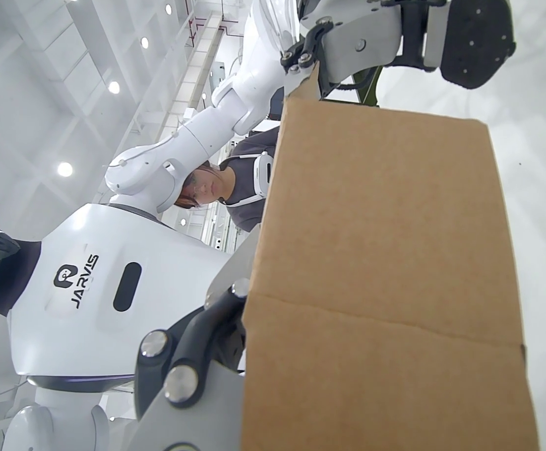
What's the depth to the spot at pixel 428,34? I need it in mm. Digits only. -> 140
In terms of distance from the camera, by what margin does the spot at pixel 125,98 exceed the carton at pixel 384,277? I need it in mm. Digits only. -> 4863
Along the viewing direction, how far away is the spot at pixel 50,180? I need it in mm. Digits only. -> 3744
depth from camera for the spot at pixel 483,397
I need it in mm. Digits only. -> 49
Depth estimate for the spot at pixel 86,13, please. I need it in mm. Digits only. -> 3790
